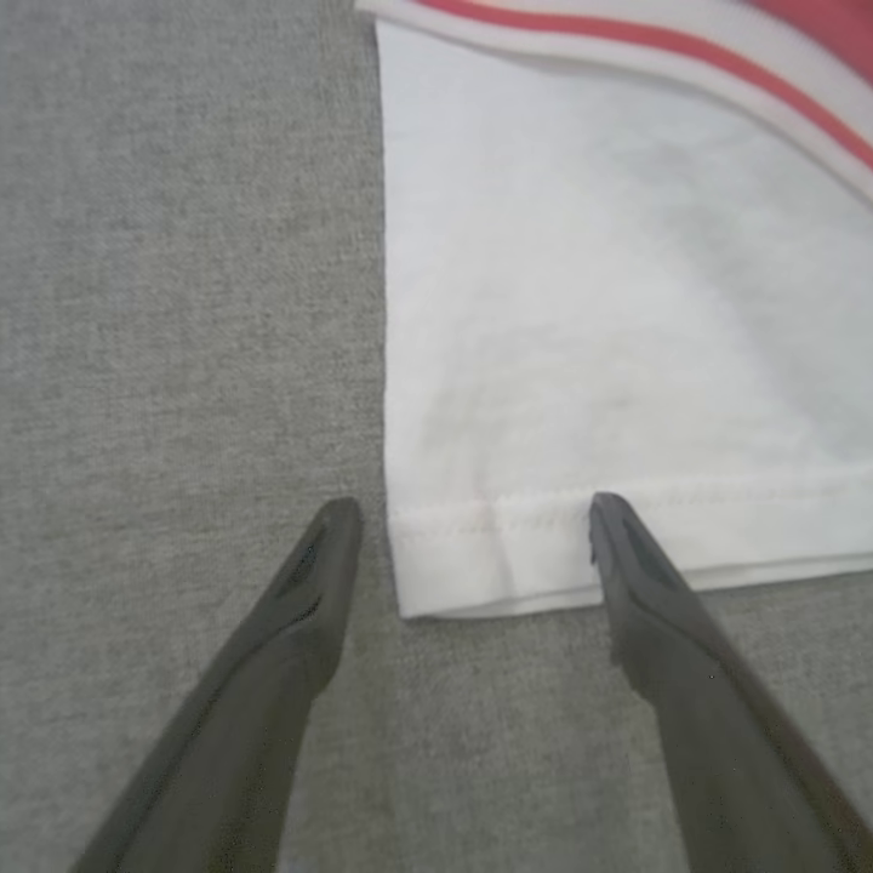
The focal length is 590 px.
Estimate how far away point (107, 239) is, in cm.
10.5
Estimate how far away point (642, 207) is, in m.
0.117
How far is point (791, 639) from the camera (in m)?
0.109
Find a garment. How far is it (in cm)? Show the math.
Pixel: (712, 325)
Edges: (714, 81), (736, 583)
Apparent span = sqrt((736 - 714)^2 + (583 - 81)^2) = 502 px
Real span: about 9.8 cm
Distance from the camera = focal length * real span / apparent span = 590 * 9.8 / 502 = 11.5 cm
